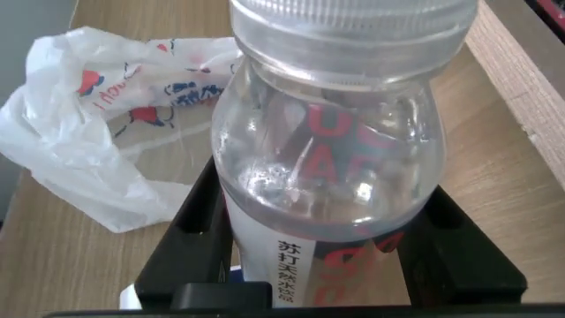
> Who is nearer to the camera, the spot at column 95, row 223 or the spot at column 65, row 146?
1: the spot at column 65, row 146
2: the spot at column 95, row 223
1
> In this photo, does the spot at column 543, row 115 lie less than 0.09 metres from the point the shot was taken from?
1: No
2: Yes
1
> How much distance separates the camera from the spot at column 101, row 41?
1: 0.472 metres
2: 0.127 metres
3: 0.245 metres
3
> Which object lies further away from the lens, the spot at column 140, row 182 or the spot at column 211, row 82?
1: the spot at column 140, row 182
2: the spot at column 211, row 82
2
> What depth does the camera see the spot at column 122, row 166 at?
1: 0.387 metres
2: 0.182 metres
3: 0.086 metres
2
